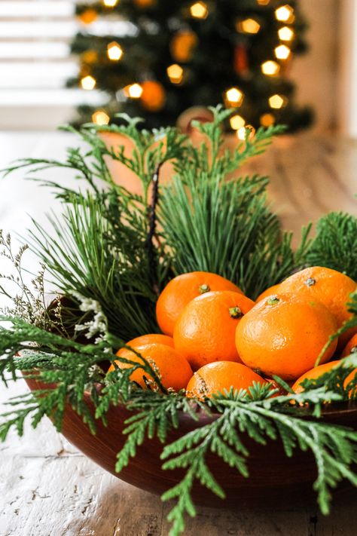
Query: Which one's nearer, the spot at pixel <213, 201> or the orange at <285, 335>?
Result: the orange at <285, 335>
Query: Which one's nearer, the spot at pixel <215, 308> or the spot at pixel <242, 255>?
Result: the spot at pixel <215, 308>
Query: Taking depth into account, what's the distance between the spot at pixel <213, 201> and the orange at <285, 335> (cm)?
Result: 24.8 centimetres
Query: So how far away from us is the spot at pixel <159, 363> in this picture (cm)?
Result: 68.3 centimetres
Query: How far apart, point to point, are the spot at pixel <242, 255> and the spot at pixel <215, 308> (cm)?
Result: 17.9 centimetres
